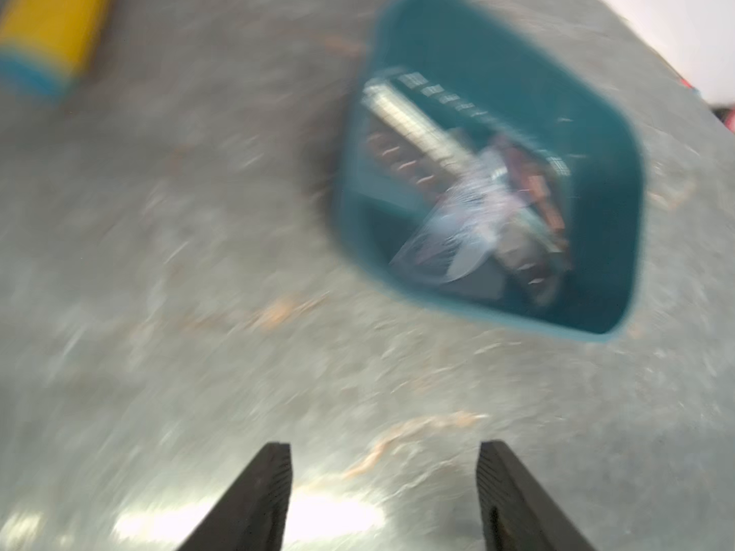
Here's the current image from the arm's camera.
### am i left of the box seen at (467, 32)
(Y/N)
Y

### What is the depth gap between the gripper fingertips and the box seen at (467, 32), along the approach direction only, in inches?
7.2 in

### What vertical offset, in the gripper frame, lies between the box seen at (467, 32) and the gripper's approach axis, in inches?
up 4.4 in

